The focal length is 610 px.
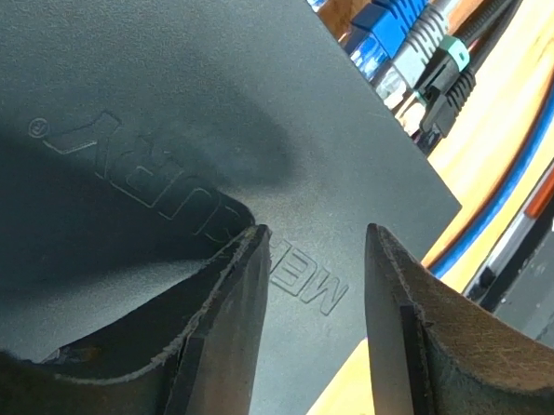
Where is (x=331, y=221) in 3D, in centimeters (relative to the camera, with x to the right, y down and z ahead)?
(1.5, 0.4, 16.4)

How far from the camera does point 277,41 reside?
125 mm

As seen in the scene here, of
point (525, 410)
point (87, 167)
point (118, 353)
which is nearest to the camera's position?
point (525, 410)

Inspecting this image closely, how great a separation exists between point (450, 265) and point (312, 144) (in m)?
0.14

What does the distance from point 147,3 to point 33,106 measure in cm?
2.7

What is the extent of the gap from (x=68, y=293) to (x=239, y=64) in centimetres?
5.8

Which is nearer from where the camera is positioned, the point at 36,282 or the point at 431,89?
the point at 36,282

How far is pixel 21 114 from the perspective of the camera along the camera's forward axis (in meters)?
0.10

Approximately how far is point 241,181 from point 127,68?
39 mm

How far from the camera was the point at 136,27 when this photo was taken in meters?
0.11

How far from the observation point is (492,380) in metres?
0.06

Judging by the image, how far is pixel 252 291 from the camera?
0.422 feet

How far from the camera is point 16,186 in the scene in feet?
0.36

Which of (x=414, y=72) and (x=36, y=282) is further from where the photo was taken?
(x=414, y=72)

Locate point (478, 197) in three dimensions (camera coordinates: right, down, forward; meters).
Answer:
(0.088, -0.004, 0.259)

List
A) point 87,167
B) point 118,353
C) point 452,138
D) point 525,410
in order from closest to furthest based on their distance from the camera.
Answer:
point 525,410 < point 118,353 < point 87,167 < point 452,138

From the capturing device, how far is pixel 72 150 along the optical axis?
113mm

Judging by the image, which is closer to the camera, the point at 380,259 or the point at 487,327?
the point at 487,327

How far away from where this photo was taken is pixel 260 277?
14.2 cm

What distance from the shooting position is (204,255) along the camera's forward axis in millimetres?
143

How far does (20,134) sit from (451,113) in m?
0.12

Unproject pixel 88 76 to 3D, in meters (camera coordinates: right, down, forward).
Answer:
(-0.033, -0.023, 0.108)
